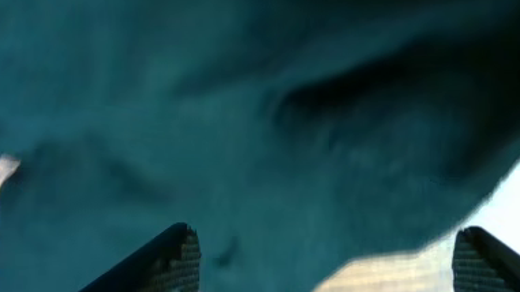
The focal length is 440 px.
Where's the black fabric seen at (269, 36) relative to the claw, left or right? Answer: From what I can see, left.
